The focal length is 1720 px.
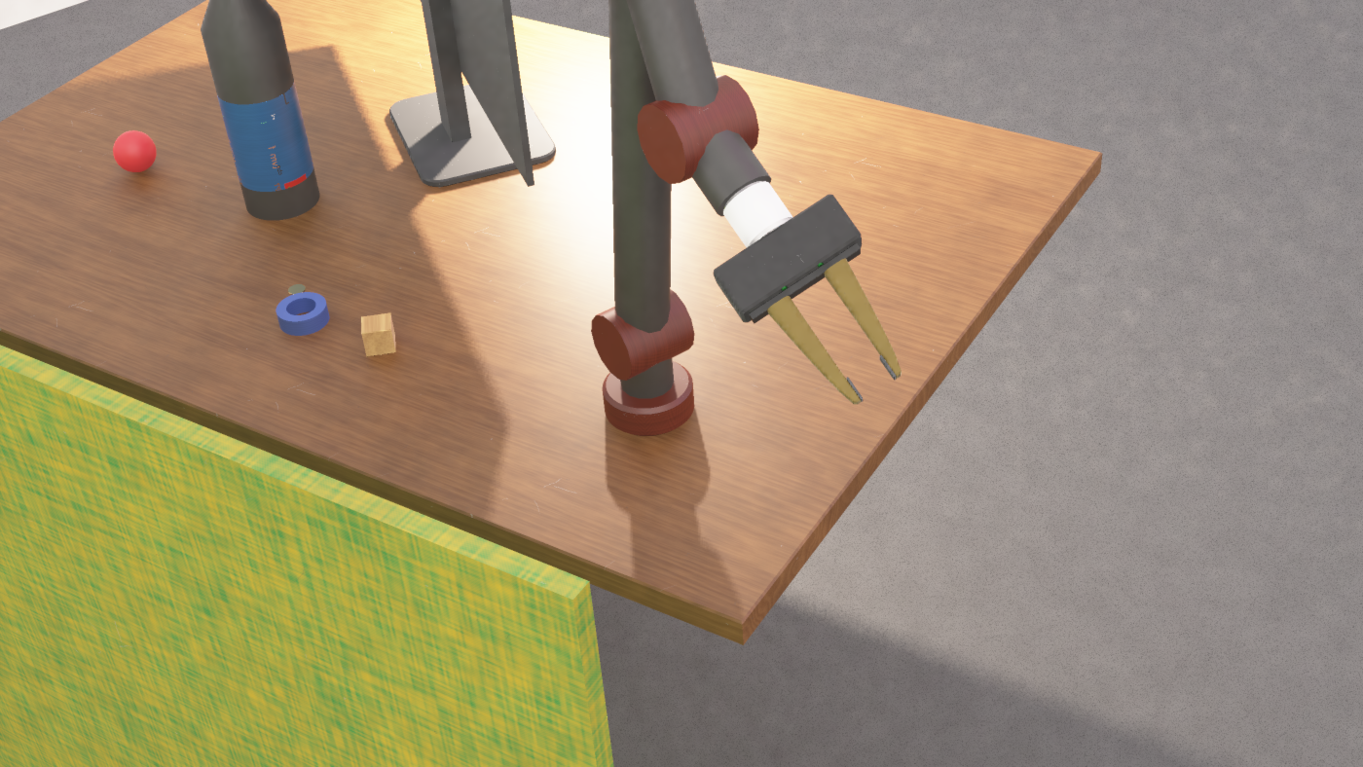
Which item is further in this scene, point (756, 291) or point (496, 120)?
point (496, 120)

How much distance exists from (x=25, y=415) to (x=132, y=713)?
0.389 m

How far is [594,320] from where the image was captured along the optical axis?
1637mm

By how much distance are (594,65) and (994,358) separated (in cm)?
102.3

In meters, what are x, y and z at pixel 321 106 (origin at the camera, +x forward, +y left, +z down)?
(2.235, 0.468, -0.360)

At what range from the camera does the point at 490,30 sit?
1.833 meters

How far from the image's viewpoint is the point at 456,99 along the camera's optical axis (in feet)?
6.858

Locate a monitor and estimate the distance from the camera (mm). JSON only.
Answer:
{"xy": [460, 127], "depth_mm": 2114}

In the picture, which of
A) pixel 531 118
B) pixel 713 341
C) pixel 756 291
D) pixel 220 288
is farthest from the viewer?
pixel 531 118

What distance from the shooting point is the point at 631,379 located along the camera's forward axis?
1.654m

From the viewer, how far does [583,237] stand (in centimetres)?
195.5

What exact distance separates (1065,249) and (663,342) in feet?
5.776

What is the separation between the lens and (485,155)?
2.093m

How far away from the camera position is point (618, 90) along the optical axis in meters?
1.431

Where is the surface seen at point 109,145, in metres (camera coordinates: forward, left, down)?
(2.189, 0.729, -0.303)

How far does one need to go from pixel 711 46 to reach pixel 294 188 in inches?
81.16

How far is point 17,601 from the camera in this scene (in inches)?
66.39

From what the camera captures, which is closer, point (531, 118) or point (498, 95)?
point (498, 95)
